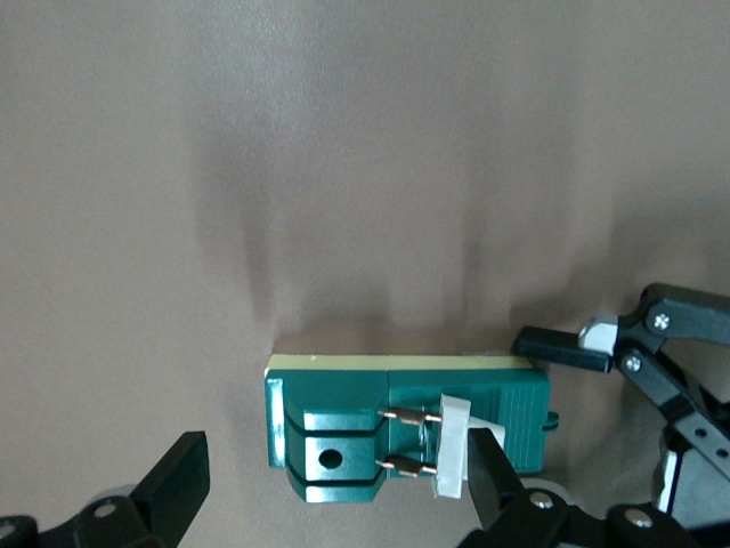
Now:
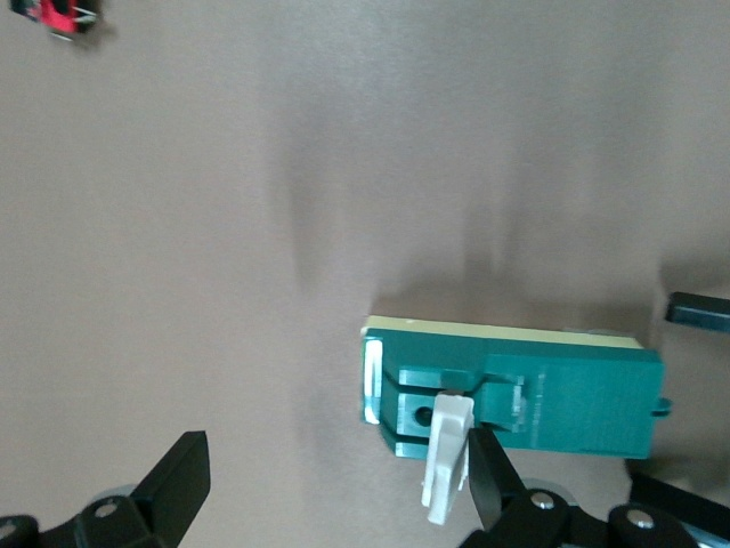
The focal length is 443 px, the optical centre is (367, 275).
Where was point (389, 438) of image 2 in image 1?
[298, 484]
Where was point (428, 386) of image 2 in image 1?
[332, 428]
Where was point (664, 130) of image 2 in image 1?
[536, 166]
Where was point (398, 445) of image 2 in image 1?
[308, 490]
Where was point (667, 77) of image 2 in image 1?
[535, 118]
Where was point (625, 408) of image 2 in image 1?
[519, 426]
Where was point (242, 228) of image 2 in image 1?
[126, 271]
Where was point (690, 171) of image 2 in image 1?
[560, 202]
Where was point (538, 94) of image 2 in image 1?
[424, 131]
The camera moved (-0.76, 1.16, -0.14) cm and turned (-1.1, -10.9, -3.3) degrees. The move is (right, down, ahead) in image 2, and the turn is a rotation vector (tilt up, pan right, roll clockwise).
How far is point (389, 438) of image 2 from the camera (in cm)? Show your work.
In image 1: (298, 484)
Lens distortion: small
Without the rotation = (298, 484) rotated by (1.1, 10.9, 3.3) degrees = (372, 469)
Disparity in y = 469 - 438 = 31 px
Pixels from centre = 469 - 275 = 194 px
Depth = (focal length · move down - pixels from centre · move ahead) / disparity = (443 · 1.16 - 194 · (-0.14)) / 31 = (513.88 - (-27.16)) / 31 = 541.04 / 31 = 17.5 cm
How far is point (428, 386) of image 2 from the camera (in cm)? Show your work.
In image 1: (332, 428)
Lens distortion: small
Without the rotation = (332, 428) rotated by (1.1, 10.9, 3.3) degrees = (408, 419)
Disparity in y = 419 - 386 = 33 px
Pixels from centre = 419 - 275 = 144 px
Depth = (focal length · move down - pixels from centre · move ahead) / disparity = (443 · 1.16 - 144 · (-0.14)) / 33 = (513.88 - (-20.16)) / 33 = 534.04 / 33 = 16.2 cm
